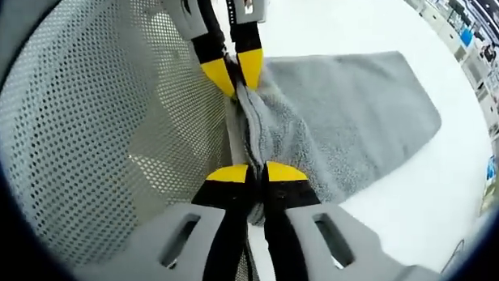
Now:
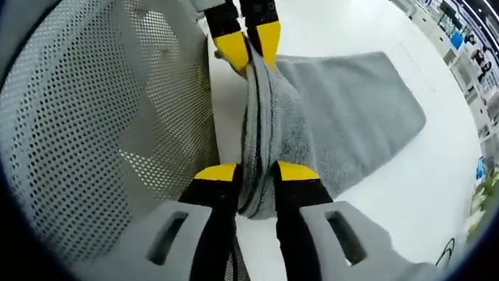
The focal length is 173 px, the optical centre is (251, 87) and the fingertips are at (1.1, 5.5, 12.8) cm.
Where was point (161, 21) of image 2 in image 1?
[169, 23]
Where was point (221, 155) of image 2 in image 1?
[233, 156]
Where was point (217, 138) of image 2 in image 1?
[229, 139]
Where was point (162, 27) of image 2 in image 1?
[170, 29]
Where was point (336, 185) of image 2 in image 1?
[348, 186]
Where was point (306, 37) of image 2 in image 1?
[318, 35]
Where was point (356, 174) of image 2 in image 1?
[368, 175]
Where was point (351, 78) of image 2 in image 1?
[366, 78]
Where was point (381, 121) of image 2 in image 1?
[395, 121]
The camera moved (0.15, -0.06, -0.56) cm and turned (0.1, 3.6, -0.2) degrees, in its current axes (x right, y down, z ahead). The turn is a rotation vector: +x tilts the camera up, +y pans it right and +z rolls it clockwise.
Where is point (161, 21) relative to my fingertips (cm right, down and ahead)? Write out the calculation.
Match in image 1: (169, 23)
Lens distortion: too large to triangulate
Depth by eye: about 16.8 cm
Right of the camera: about -10.4 cm
Down from the camera: about -7.6 cm
Offset = (right, down, depth) - fingertips = (-10.4, -7.6, 16.8) - (1.1, 5.5, 12.8) = (-11.5, -13.1, 4.0) cm
Between the fingers? no
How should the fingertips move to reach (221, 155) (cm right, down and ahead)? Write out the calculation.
Match in image 1: (233, 156)
Lens distortion: small
Corrected for the turn = (233, 156) rotated by (-0.1, -3.6, 0.2) degrees = (222, 157)
Shift in y = 157 - 155 = 2 px, too small to triangulate
Depth by eye: about 16.3 cm
Right of the camera: about -3.1 cm
Down from the camera: about 6.9 cm
Offset = (right, down, depth) - fingertips = (-3.1, 6.9, 16.3) - (1.1, 5.5, 12.8) = (-4.2, 1.4, 3.5) cm
Between the fingers? no
